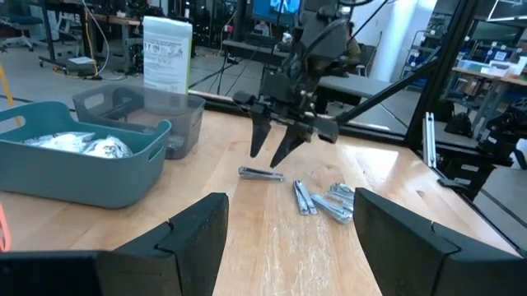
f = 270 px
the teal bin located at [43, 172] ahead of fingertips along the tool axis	17.1 cm.
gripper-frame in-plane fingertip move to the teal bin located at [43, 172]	Left: 25.9 cm / down: 6.7 cm.
